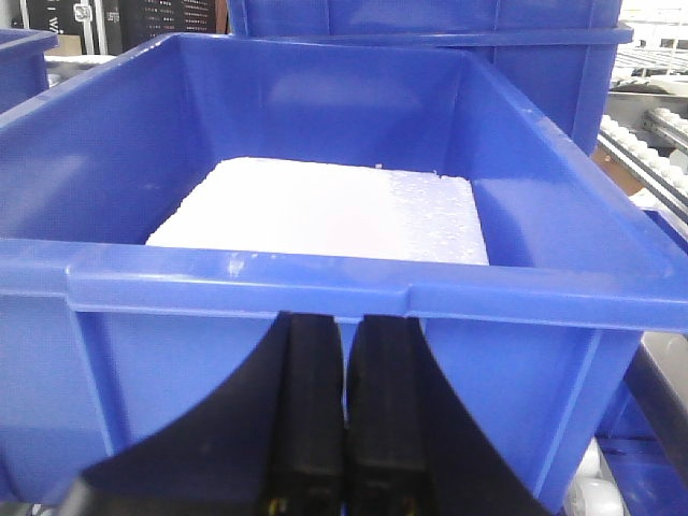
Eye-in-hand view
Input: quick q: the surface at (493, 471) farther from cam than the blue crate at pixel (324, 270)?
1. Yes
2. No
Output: 2.
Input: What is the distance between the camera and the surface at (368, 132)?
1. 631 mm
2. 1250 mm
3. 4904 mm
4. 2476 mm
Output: 1.
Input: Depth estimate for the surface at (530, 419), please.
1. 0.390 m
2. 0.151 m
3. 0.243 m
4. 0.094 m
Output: 3.
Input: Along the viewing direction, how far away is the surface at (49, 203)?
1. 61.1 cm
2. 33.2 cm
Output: 2.
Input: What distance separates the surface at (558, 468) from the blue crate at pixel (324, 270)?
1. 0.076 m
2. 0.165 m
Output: 2.
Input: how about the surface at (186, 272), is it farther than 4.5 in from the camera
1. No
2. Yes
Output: 2.
